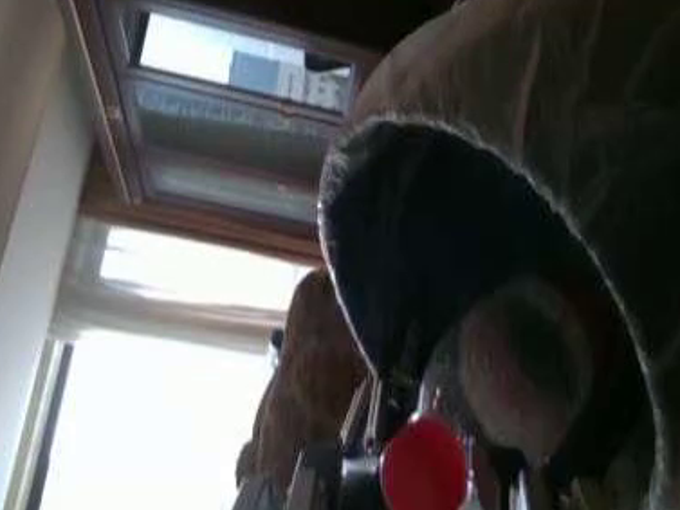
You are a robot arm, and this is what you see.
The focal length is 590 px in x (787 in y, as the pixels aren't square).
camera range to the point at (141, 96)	10.3 feet
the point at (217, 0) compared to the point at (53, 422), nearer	The point at (217, 0)
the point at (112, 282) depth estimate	12.9 feet
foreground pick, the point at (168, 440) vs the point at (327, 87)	The point at (327, 87)
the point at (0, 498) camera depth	10.2 feet
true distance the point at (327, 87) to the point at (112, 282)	6.3 feet
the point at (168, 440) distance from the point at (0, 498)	3.6 feet
